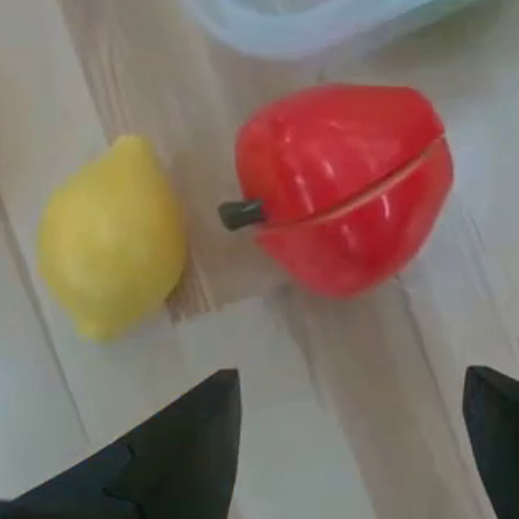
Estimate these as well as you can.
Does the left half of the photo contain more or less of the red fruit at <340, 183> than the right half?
less

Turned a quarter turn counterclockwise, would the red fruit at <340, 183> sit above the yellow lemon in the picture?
yes

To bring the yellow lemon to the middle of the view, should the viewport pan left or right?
left

